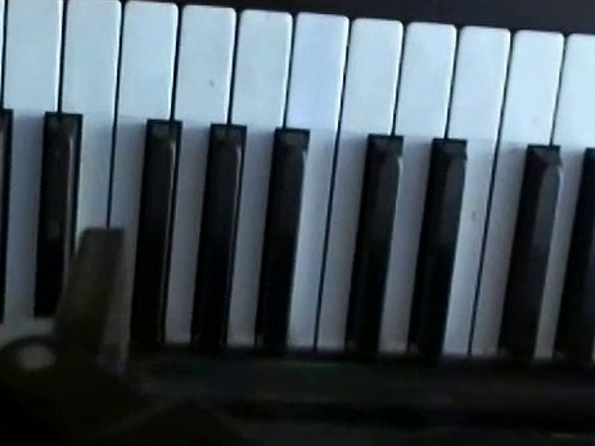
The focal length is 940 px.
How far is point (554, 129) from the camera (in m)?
0.408
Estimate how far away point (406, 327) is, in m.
0.419
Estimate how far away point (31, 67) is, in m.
0.387
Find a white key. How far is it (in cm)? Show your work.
Position in the image: (262, 26)
Endpoints: (232, 345), (267, 11)
Apparent span = sqrt((267 - 232)**2 + (345 - 11)**2) = 336 px
Physical span ~ 14.5 cm
Depth = focal length * physical span / apparent span = 940 * 14.5 / 336 = 40.6 cm
